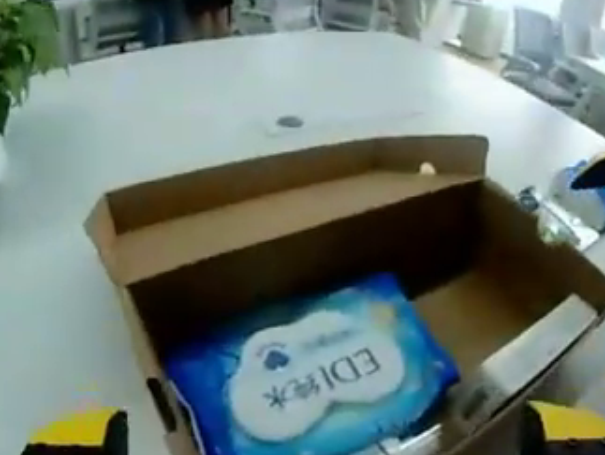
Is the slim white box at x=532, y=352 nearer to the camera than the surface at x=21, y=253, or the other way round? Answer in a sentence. The nearer one is the slim white box at x=532, y=352.
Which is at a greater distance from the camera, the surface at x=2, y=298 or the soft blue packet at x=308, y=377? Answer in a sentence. The surface at x=2, y=298 is further away.
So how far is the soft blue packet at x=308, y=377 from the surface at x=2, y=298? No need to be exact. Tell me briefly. Just about 11 inches.
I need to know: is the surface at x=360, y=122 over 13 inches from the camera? Yep
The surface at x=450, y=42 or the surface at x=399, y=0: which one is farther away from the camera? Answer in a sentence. It would be the surface at x=450, y=42.
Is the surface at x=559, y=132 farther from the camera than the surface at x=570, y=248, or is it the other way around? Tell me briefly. Looks like the surface at x=559, y=132.
